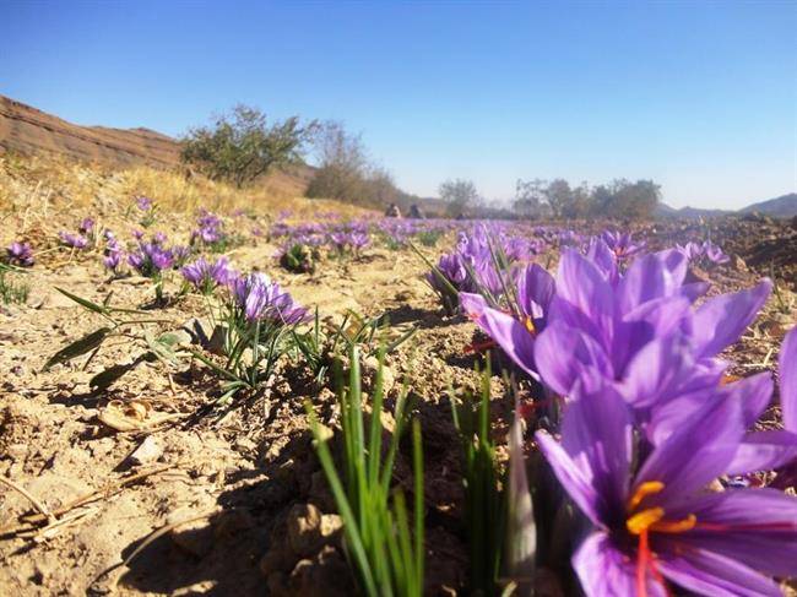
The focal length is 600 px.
the flower petal @ (601, 443) width: 1.8 cm.
depth of the flower petal @ (601, 443): 15.8 cm.
distance from camera to the purple crocus flower @ (640, 326): 16.9 cm.
the flower petal @ (601, 443) to the purple crocus flower @ (640, 326) dist: 3.5 cm.
